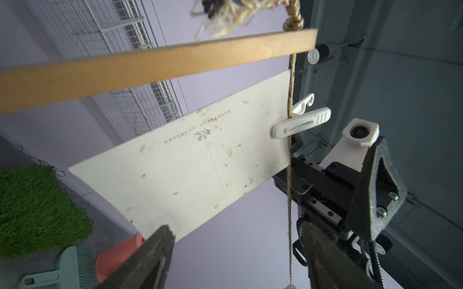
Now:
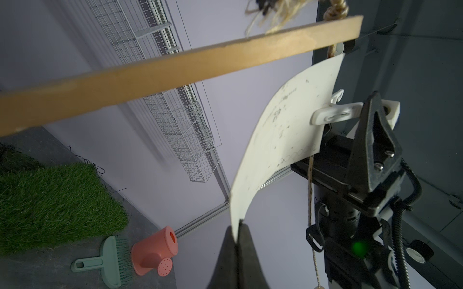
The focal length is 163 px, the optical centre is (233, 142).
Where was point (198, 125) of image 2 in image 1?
hidden
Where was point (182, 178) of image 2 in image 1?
hidden
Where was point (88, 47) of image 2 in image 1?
[45, 35]
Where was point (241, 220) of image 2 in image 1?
moved
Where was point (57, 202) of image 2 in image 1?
out of view
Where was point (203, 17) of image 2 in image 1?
[180, 15]
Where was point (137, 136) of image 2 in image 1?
[106, 136]
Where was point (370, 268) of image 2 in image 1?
moved
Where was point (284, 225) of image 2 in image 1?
[260, 225]
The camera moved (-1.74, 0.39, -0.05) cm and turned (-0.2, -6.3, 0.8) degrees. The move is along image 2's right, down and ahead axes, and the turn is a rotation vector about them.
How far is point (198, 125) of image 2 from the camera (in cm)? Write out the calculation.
Same point in image 1: hidden, so can't triangulate
Depth ≈ 64.6 cm
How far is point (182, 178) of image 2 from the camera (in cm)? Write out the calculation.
Same point in image 1: hidden, so can't triangulate
Depth ≈ 75.9 cm
